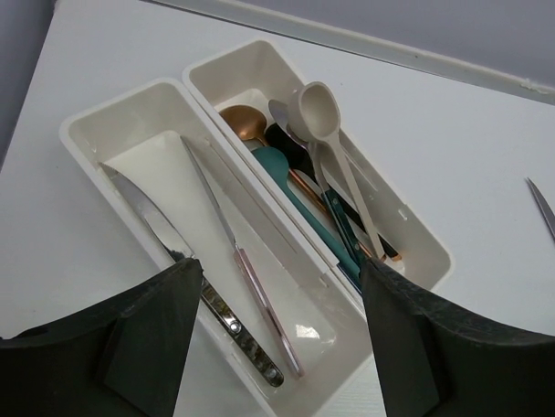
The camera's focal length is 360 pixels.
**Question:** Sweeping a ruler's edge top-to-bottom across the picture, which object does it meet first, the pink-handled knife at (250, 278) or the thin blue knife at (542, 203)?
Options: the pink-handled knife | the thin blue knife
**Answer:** the thin blue knife

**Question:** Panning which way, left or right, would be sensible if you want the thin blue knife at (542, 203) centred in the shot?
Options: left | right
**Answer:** right

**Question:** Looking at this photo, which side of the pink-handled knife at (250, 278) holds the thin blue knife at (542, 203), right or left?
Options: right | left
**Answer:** right

